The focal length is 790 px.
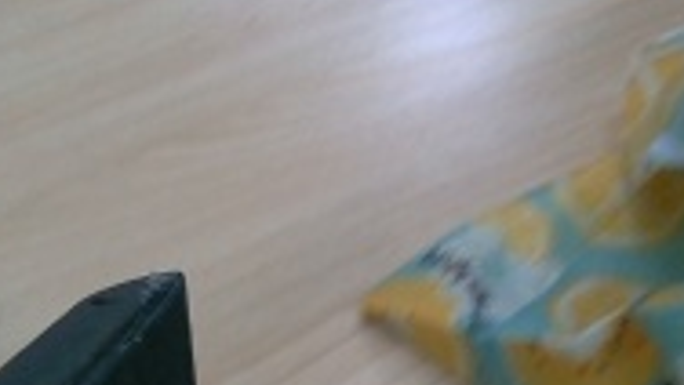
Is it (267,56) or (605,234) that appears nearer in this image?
(605,234)

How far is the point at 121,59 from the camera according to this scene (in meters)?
0.348

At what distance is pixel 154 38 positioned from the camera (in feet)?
1.171

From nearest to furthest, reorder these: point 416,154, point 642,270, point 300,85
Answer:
point 642,270 < point 416,154 < point 300,85

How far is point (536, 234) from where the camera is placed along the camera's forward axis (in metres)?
0.234

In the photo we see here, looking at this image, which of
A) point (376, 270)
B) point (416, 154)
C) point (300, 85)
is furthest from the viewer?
point (300, 85)

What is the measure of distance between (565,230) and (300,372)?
0.091 metres

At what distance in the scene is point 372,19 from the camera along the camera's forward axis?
0.352 meters

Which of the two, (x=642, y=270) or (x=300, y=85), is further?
(x=300, y=85)

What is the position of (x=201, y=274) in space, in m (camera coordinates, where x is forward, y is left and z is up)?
(0.263, 0.045, -0.027)

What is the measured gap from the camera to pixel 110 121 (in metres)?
0.321

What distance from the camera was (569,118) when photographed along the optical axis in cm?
29.7

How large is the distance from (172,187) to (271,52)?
0.268 ft

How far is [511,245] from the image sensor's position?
0.230 m

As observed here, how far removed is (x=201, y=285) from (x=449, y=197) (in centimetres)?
8.8

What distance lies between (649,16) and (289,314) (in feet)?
0.680

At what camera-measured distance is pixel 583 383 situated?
189 millimetres

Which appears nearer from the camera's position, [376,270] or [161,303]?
[161,303]

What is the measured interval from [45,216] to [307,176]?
92mm

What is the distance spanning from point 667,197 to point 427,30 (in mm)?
149

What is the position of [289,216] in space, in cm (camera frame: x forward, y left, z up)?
(27.7, 1.7, -0.9)

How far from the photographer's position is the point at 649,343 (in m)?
0.180

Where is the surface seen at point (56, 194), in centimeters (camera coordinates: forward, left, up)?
(29.7, 10.1, -0.1)
